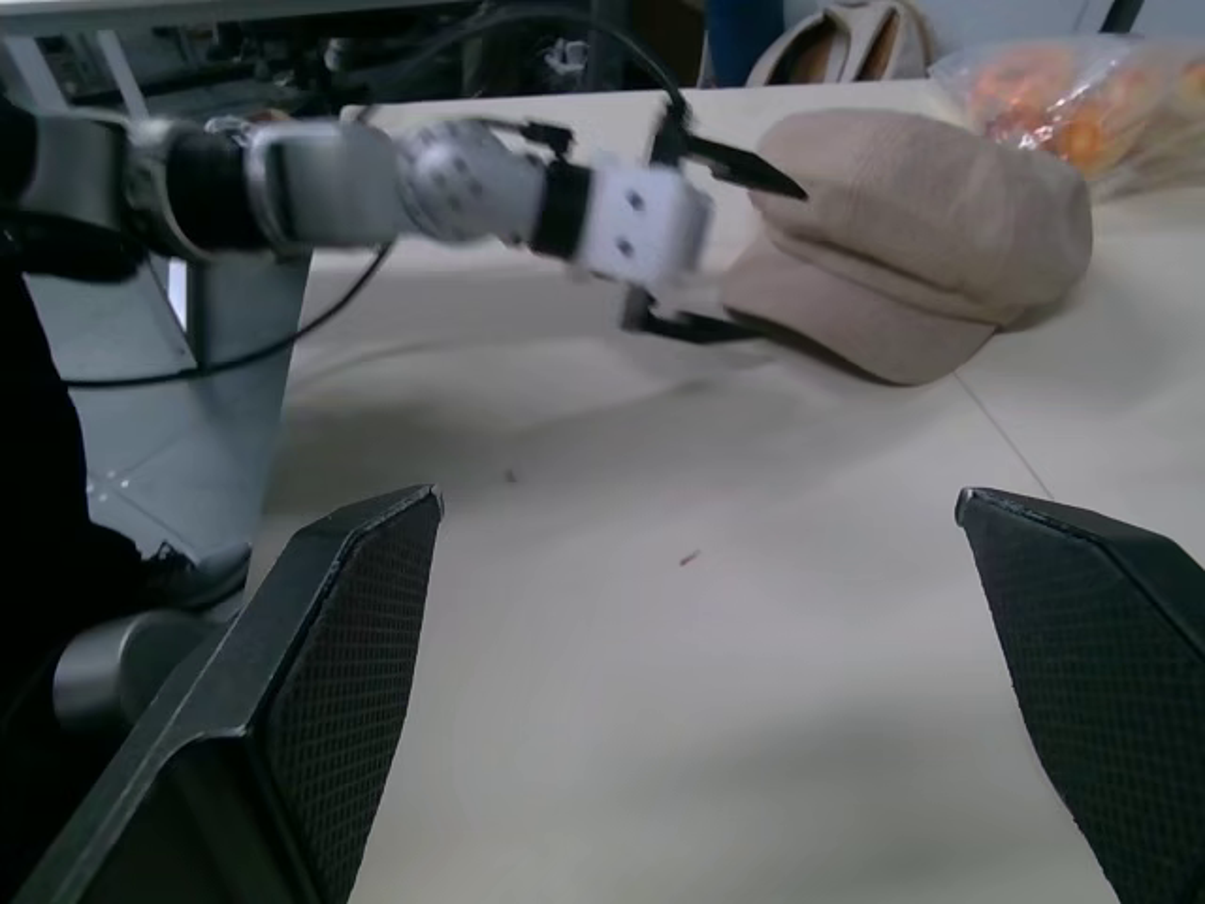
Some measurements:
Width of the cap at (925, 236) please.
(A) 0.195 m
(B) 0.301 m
A
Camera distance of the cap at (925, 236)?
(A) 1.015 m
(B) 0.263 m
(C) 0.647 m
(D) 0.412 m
D
